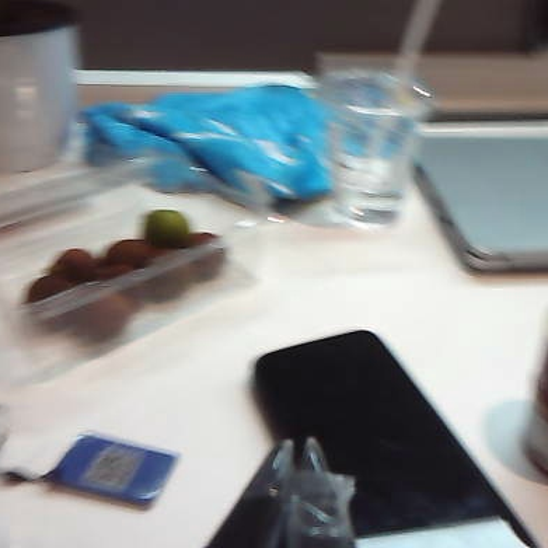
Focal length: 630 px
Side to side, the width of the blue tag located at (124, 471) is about 1 in.
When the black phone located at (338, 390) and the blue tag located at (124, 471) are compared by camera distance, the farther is the black phone.
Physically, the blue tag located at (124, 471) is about 2 in in length.
